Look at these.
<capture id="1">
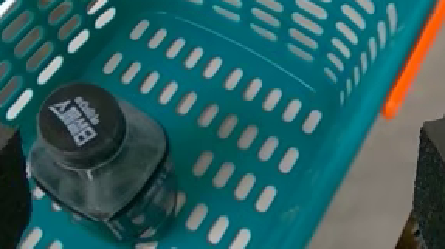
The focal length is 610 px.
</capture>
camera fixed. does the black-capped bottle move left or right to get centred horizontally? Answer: right
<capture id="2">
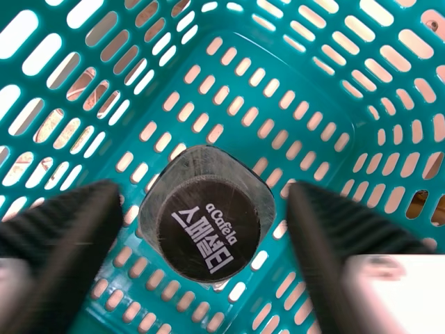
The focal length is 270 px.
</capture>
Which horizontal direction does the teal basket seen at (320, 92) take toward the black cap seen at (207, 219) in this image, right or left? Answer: left
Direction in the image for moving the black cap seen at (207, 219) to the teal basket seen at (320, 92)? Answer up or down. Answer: up
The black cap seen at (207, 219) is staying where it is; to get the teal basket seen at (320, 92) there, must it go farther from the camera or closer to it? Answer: closer
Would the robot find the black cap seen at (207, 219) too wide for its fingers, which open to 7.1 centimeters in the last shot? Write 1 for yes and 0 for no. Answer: 0
